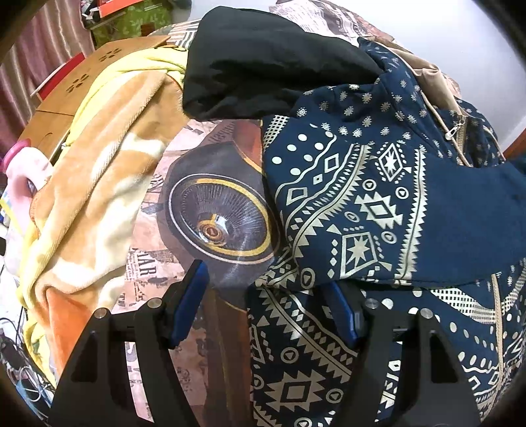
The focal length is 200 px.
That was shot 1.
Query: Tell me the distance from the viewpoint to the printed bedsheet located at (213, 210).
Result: 6.4 inches
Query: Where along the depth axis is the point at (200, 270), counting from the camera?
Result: 4.1 inches
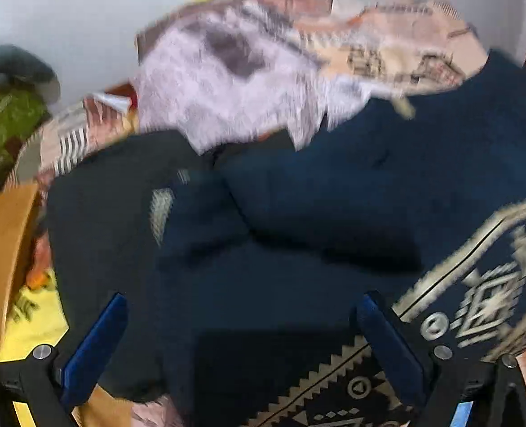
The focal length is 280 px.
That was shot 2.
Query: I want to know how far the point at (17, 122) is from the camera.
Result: 32.8 inches
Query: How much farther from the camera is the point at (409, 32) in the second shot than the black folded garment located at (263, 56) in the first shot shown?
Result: 9.3 inches
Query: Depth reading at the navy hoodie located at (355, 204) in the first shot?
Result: 5.6 inches
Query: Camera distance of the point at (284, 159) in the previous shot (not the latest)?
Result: 6.5 inches
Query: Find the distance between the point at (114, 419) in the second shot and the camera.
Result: 6.9 inches
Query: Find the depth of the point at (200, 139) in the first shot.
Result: 7.6 inches
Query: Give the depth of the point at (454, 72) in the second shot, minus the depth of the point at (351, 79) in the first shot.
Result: 8.6 inches
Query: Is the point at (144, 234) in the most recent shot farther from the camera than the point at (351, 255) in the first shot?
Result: yes
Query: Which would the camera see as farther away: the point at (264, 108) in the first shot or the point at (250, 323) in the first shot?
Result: the point at (264, 108) in the first shot
